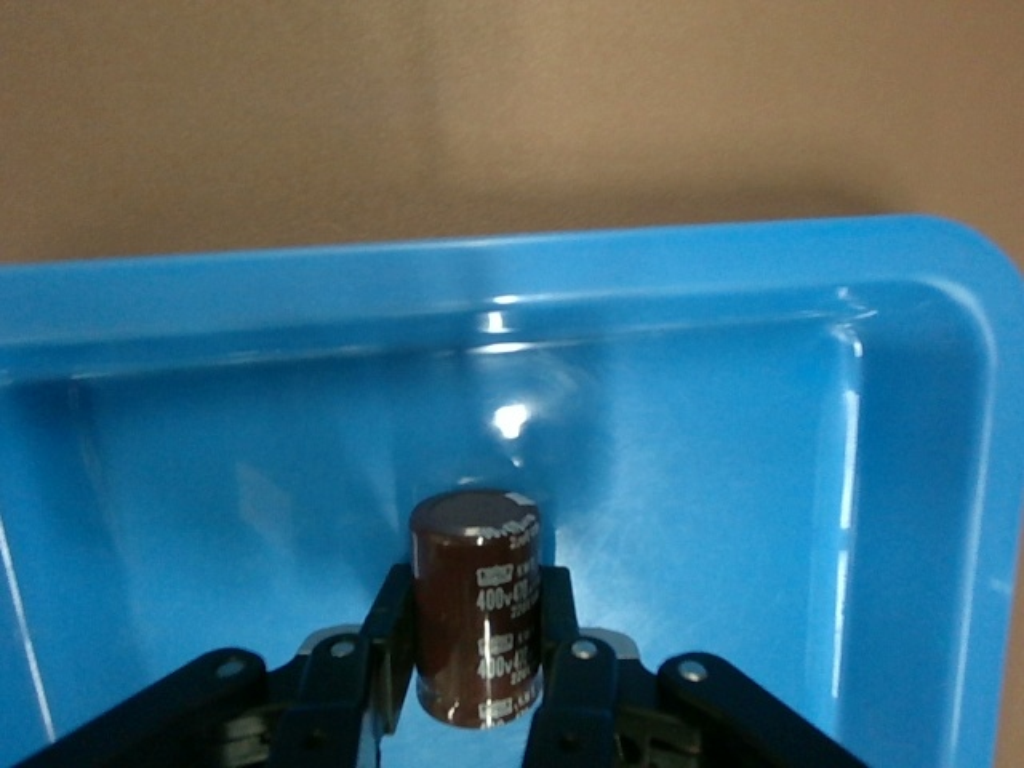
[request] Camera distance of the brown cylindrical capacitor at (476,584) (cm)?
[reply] The depth is 12.9 cm.
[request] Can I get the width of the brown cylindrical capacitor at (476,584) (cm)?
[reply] Just about 2.7 cm.
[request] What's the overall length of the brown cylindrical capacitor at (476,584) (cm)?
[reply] About 5.2 cm, I think.
